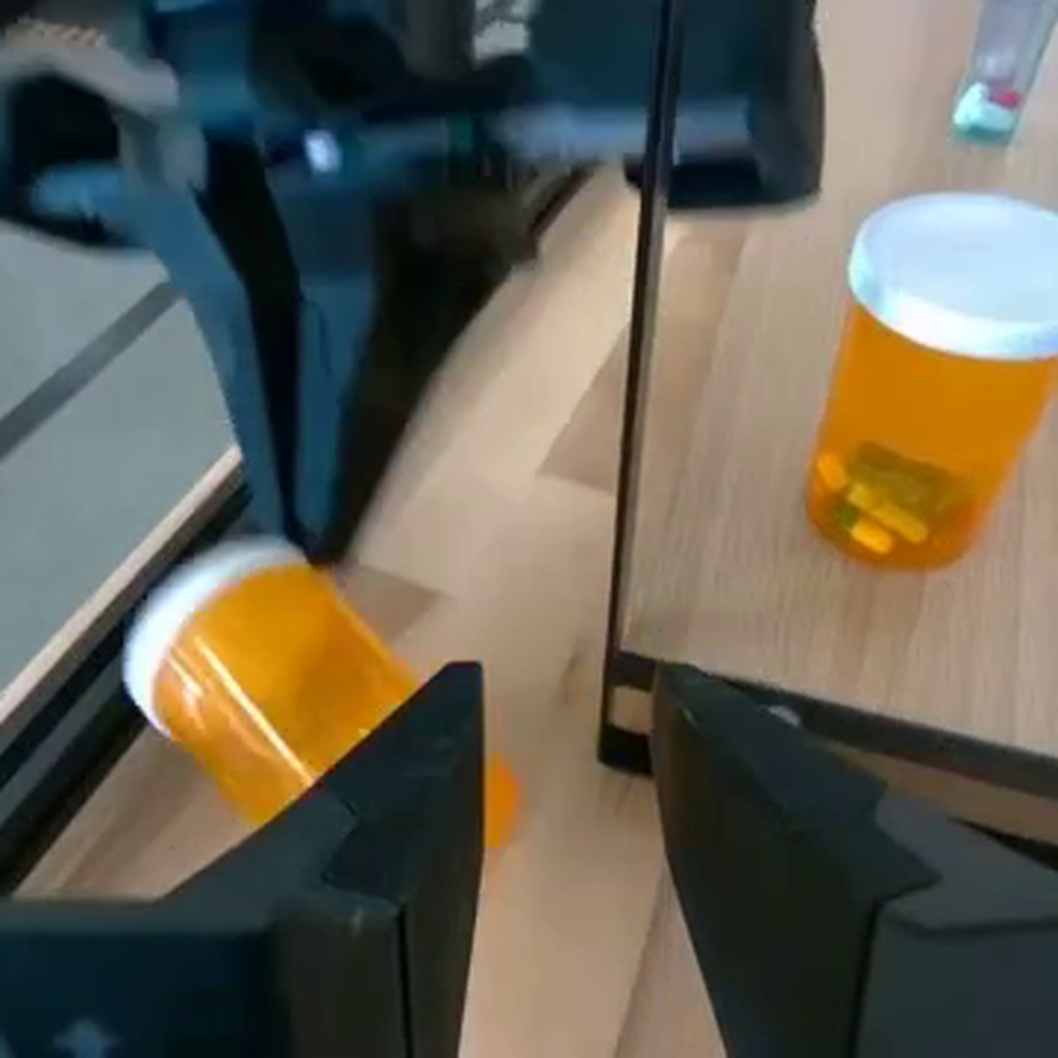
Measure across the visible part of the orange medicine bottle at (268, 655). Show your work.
Actual size: about 4.1 cm
Opposite edges: (175, 740), (336, 594)
Size in the image = sqrt((336 - 175)^2 + (740 - 594)^2) = 217 px
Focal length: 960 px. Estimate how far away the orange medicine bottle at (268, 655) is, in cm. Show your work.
Depth = focal length * actual size / size in the image = 960 * 4.1 / 217 = 18.1 cm
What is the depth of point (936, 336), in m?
0.165
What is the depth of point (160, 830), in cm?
22.3
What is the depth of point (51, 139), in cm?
20.2
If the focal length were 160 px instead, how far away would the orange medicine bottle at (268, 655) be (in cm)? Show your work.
Depth = focal length * actual size / size in the image = 160 * 4.1 / 217 = 3.0 cm
